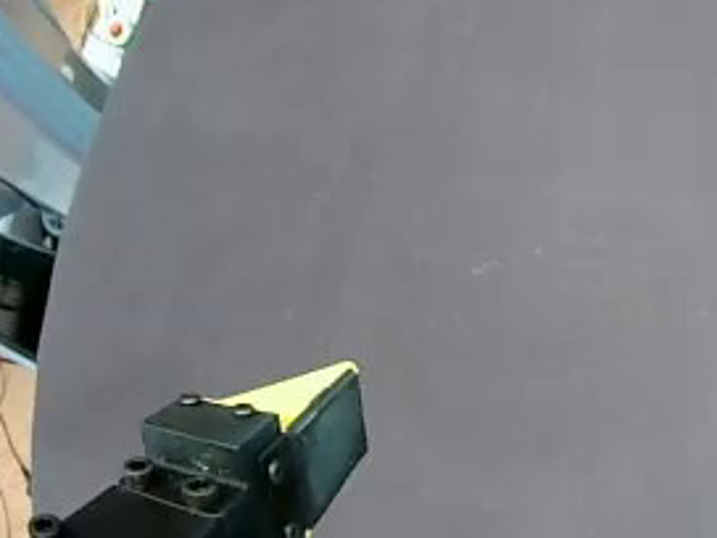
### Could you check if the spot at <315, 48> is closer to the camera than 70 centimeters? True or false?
True

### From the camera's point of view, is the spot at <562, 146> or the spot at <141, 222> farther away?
The spot at <141, 222>

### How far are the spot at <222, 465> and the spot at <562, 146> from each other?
34.4 centimeters

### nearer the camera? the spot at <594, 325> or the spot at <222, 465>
The spot at <222, 465>

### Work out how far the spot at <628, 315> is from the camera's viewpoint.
33.0 centimeters

